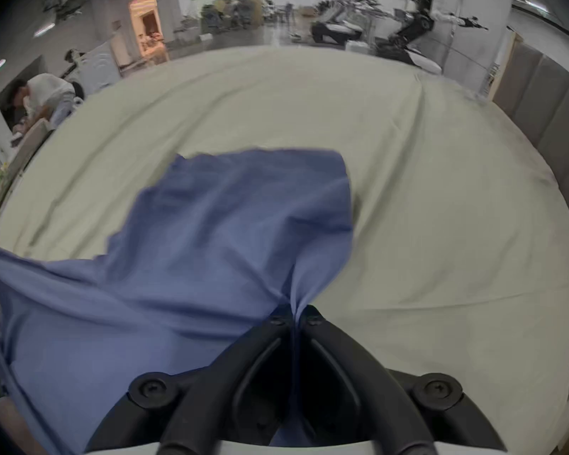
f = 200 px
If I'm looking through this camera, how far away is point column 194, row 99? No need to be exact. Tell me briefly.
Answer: Relative to the camera, point column 194, row 99 sits at a depth of 11 in.
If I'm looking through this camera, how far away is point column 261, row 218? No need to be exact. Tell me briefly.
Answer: Relative to the camera, point column 261, row 218 sits at a depth of 5 in.
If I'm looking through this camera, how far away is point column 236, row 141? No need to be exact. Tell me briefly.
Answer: Relative to the camera, point column 236, row 141 sits at a depth of 8 in.
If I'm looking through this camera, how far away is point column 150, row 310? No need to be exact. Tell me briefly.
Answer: Relative to the camera, point column 150, row 310 sits at a depth of 4 in.
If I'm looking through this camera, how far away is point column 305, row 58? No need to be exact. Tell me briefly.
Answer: Relative to the camera, point column 305, row 58 sits at a depth of 15 in.
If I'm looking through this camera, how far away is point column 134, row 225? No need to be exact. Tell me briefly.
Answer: Relative to the camera, point column 134, row 225 sits at a depth of 5 in.
